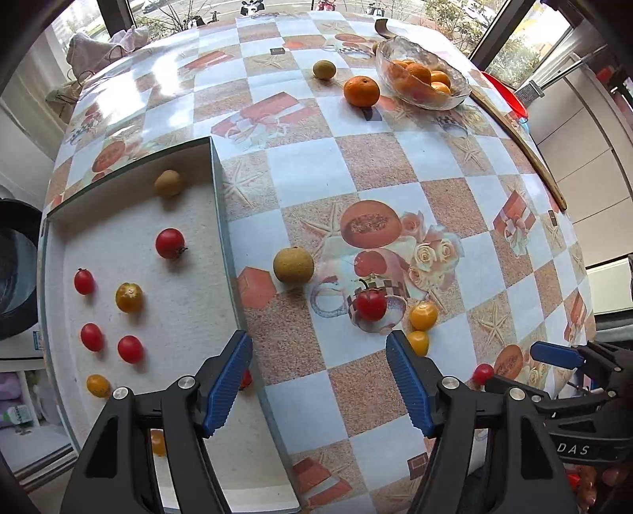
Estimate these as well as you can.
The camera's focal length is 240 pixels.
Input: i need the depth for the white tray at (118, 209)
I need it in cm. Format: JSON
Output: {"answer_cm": 16.7}
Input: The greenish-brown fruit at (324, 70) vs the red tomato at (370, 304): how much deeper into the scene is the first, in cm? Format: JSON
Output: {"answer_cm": 4.7}
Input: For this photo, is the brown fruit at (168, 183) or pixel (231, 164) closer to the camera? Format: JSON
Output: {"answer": "brown fruit at (168, 183)"}
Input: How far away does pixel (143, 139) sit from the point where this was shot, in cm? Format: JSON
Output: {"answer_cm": 18.6}
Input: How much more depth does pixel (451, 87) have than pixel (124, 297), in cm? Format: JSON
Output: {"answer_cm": 9.0}
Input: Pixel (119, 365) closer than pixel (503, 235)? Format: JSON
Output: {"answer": true}
